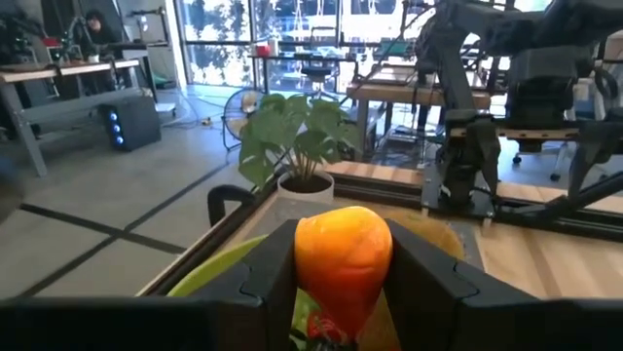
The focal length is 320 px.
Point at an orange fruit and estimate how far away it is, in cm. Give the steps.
Position in the image: (343, 255)
Edge pixels: (297, 272), (386, 272)
Span in the image = 386 − 297 = 89 px
Real span ≈ 2.5 cm
Distance from the camera = focal length × real span / span in the image = 320 × 2.5 / 89 = 9.0 cm
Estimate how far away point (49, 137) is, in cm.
324.6
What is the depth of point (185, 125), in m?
4.083
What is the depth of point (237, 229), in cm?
52.7
